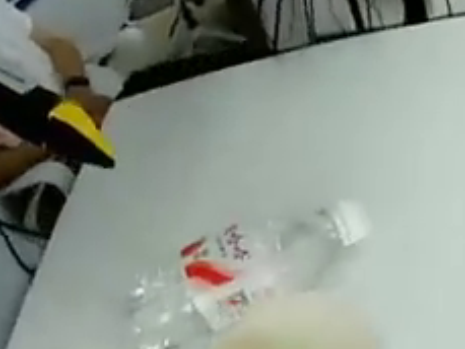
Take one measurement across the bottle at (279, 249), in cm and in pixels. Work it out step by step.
Physical size ≈ 16.3 cm
Endpoints: (134, 328), (359, 206)
Size in the image = √((359 − 134)² + (328 − 206)²) = 256 px
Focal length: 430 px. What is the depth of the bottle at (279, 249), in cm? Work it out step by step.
Depth = focal length × physical size ÷ size in the image = 430 × 16.3 ÷ 256 = 27.4 cm
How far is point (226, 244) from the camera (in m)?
0.259
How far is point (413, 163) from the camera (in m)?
0.302
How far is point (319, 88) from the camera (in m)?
0.416
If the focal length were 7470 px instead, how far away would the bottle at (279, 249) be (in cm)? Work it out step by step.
Depth = focal length × physical size ÷ size in the image = 7470 × 16.3 ÷ 256 = 475.6 cm
